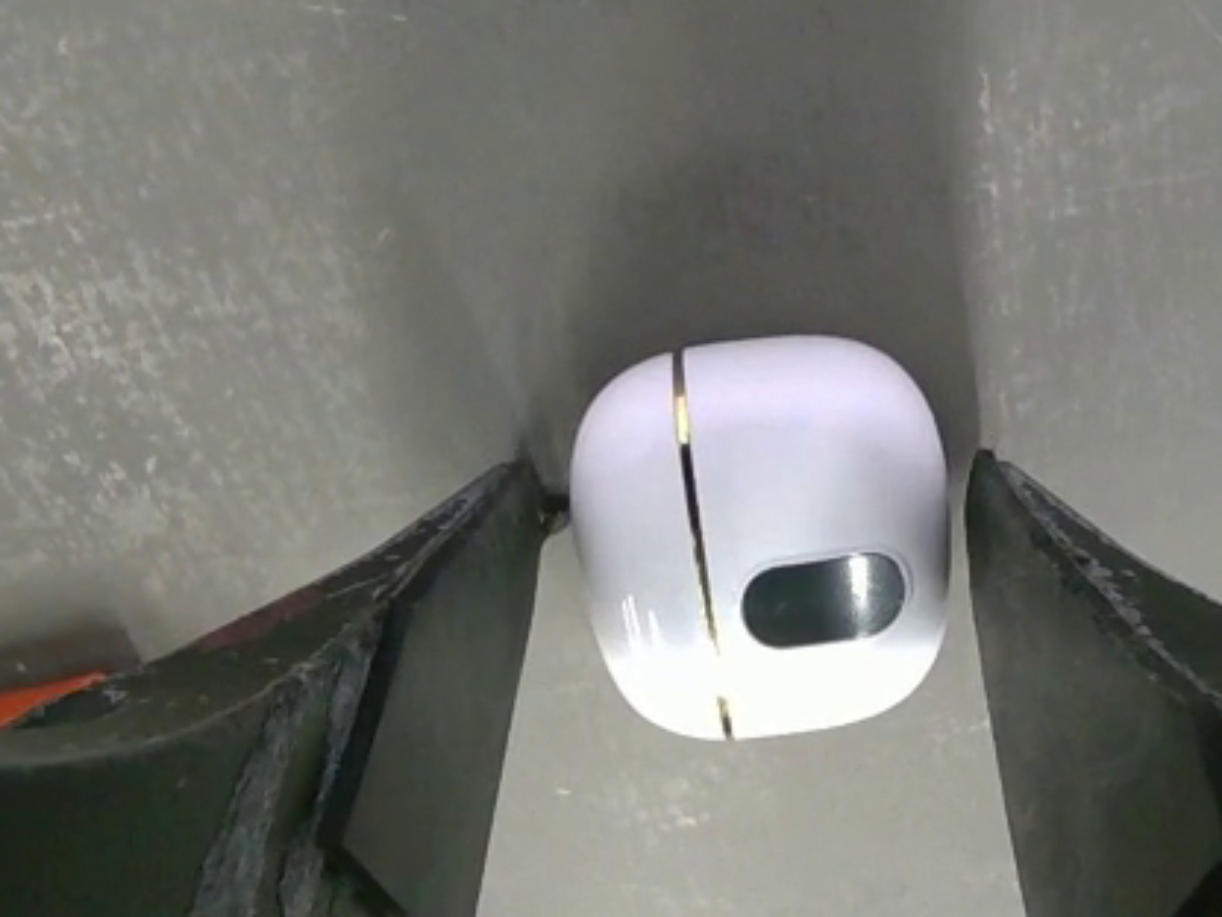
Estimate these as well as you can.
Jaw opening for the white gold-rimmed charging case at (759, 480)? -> approximately 1.7 inches
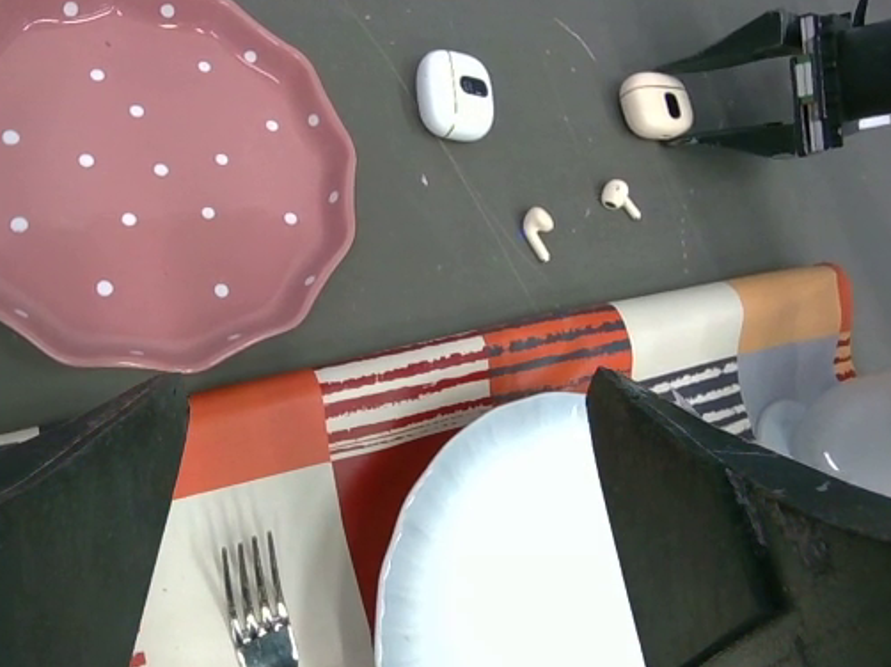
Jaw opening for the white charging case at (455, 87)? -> approximately 1.7 inches
